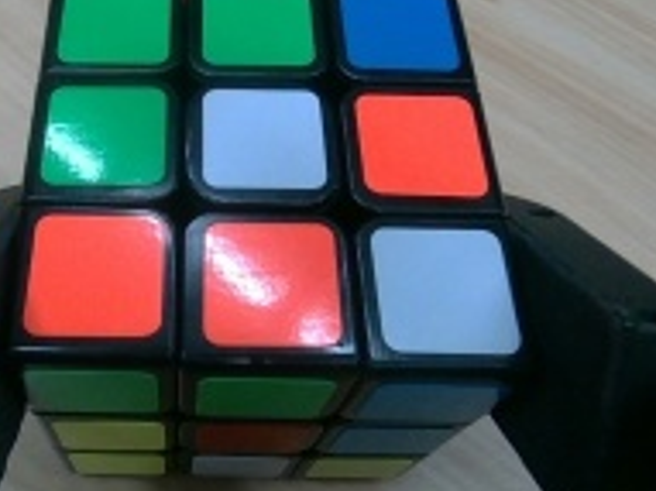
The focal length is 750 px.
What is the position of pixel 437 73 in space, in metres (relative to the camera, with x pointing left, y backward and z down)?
(-0.013, -0.095, -0.021)

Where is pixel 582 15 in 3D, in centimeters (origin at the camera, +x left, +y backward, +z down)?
(-6.0, -19.5, -5.6)

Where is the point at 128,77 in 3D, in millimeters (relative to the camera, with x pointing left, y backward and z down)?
(24, -87, -20)

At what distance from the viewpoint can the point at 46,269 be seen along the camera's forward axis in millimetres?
74

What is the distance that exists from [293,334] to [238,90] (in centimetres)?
3.1

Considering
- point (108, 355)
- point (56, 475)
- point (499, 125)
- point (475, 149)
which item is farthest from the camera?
point (499, 125)

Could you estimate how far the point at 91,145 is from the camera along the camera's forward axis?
3.21 inches

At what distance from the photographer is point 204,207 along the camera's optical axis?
81 mm

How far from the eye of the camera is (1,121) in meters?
0.149

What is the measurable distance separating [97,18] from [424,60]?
0.041m

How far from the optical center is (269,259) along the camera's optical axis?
7.9 cm

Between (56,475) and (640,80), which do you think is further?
(640,80)

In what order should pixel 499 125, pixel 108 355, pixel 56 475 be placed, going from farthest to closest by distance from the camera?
pixel 499 125 → pixel 56 475 → pixel 108 355

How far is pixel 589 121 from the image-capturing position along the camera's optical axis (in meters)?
0.179

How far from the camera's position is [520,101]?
178mm

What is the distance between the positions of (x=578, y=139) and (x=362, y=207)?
0.106 m

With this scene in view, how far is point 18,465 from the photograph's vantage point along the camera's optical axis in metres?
0.119

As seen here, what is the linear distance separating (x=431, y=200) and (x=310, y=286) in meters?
0.018

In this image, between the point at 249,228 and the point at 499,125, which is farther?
the point at 499,125

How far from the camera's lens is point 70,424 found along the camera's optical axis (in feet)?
0.275

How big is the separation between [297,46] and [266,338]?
3.9cm

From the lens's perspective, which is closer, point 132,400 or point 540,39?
point 132,400
